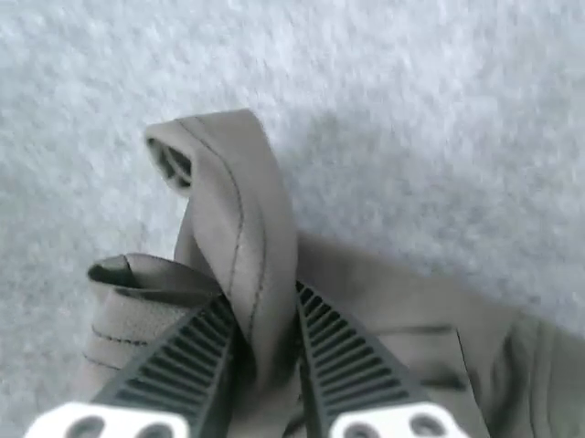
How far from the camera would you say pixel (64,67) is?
About 9.3 inches.
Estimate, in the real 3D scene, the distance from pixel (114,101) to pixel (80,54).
About 1.4 inches.
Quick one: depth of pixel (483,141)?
About 9.0 inches.
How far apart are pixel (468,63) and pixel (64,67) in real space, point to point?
Straight line: 9.0 inches.
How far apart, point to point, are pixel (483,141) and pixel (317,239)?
approx 4.2 inches
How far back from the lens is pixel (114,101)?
Its depth is about 9.3 inches.
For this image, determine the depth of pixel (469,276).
I'd say 8.9 inches.
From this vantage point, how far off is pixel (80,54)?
About 9.3 inches.
